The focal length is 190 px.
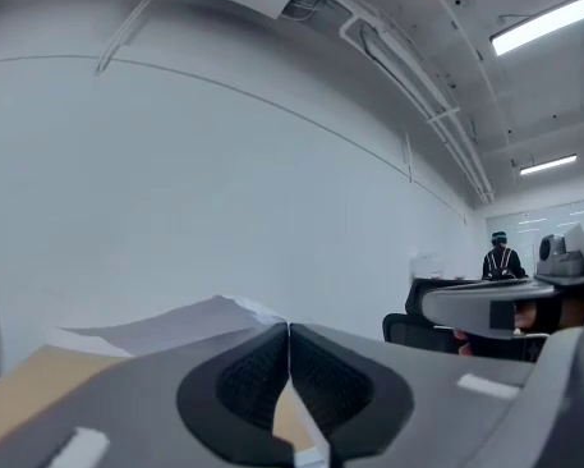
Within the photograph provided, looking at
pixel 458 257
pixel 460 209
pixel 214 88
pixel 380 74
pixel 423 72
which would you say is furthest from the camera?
pixel 460 209

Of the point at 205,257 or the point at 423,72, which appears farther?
the point at 423,72

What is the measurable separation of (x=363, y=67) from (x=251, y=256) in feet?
8.363

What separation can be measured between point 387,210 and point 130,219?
1739 mm

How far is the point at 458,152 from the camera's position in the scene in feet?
7.283

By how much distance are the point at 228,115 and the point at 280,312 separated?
1.049m

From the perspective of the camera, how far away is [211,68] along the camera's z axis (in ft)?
2.789

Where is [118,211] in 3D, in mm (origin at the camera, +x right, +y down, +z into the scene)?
(-677, -85, 599)

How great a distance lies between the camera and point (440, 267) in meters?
1.546

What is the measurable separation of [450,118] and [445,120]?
116mm

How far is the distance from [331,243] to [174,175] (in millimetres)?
911

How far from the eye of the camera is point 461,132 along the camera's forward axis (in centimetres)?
182.2

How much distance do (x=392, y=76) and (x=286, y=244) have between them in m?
1.717

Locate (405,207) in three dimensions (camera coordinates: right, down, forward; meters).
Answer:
(1.136, -0.260, 1.756)

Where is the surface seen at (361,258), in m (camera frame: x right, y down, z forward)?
(0.477, 0.174, 1.287)

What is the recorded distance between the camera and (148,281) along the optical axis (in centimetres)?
64.0

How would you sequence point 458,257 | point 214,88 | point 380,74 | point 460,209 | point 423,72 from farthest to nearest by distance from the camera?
point 460,209 → point 458,257 → point 380,74 → point 423,72 → point 214,88

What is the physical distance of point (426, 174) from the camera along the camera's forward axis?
7.325ft

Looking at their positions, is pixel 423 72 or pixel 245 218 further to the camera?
pixel 423 72

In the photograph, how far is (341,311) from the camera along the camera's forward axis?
113.9 centimetres

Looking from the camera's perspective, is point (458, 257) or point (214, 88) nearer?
point (214, 88)

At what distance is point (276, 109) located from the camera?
1056mm

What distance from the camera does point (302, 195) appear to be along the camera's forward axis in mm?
1084
